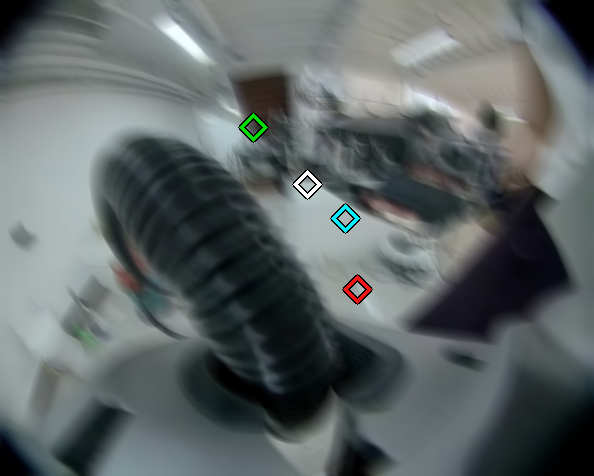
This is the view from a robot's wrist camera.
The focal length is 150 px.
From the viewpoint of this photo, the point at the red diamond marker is 42.3 inches away.
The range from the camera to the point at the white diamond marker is 56.4 inches.
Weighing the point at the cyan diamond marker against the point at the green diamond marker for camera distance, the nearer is the point at the cyan diamond marker.
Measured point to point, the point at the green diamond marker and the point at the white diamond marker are 148.0 inches apart.
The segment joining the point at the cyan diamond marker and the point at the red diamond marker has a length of 22.0 inches.
